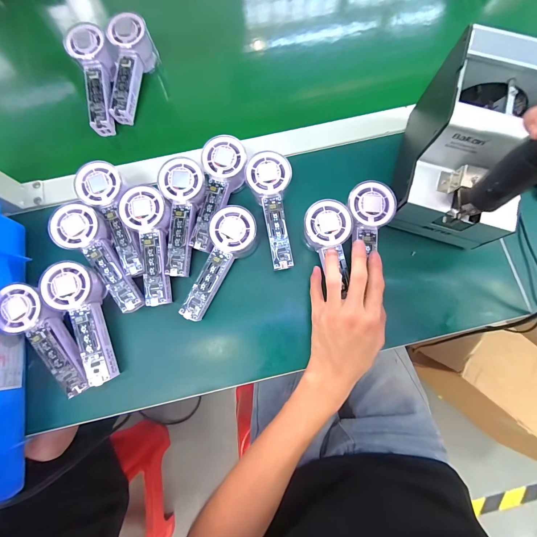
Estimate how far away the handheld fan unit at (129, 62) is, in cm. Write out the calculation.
Edge pixels: (128, 12), (133, 125)
Real span ≈ 17.2 cm
Apparent span = √((133 − 128)² + (125 − 12)²) = 113 px
Focal length ≈ 290 px
Distance from the camera = focal length × real span / apparent span = 290 × 17.2 / 113 = 44.1 cm
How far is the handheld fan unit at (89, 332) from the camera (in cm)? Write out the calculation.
Edge pixels: (57, 262), (118, 376)
Real span ≈ 15.7 cm
Apparent span = √((118 − 57)² + (376 − 262)²) = 129 px
Distance from the camera = focal length × real span / apparent span = 290 × 15.7 / 129 = 35.3 cm
